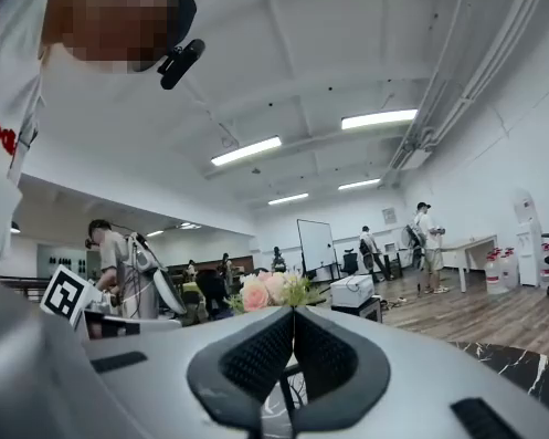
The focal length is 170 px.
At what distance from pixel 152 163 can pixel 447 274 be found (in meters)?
6.569

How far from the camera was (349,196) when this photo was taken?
516.8 cm

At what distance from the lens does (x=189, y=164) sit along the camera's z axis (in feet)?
12.518

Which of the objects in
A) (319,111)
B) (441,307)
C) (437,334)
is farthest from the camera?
(319,111)

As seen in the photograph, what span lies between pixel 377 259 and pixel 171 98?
218.37 inches

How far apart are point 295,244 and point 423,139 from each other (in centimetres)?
459.3

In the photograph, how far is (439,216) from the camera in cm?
290.1

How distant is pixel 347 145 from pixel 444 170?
2.355 m

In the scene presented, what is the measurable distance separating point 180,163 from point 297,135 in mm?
2702

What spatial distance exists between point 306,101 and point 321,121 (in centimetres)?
58.6

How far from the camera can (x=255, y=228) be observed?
19.469 feet

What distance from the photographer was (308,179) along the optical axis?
197.89 inches

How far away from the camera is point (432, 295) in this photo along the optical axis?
184.0 cm

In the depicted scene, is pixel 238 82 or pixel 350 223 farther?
pixel 350 223

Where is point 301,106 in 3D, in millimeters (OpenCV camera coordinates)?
(423, -2016, 2630)

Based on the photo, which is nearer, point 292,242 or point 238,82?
point 238,82

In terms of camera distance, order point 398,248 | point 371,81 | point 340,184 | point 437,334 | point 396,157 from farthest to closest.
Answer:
1. point 340,184
2. point 398,248
3. point 396,157
4. point 371,81
5. point 437,334

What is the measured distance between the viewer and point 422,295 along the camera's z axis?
6.568 feet

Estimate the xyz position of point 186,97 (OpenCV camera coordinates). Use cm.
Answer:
(-147.7, -195.7, 225.4)

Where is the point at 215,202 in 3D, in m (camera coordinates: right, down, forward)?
(-1.624, -0.462, 4.549)

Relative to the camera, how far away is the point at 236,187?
514.8 cm

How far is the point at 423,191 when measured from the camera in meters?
3.430

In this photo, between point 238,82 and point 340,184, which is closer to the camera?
point 238,82
